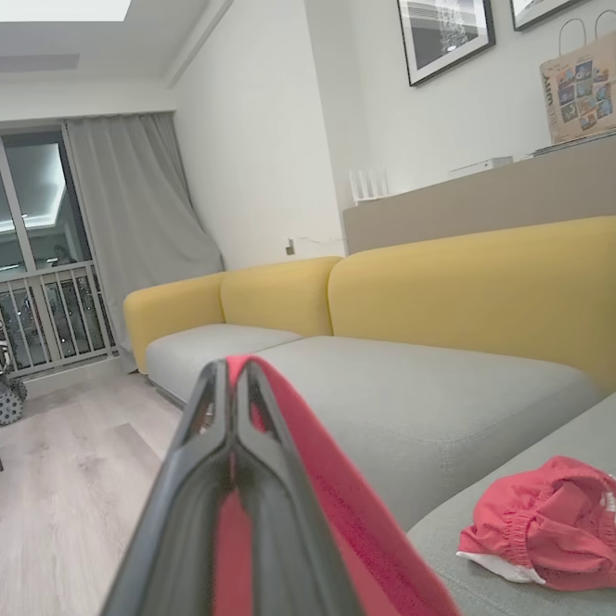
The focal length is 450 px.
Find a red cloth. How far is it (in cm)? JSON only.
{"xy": [549, 525], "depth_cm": 46.4}
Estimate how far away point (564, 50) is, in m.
1.575
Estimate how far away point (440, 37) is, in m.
2.003
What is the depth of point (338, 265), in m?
2.077
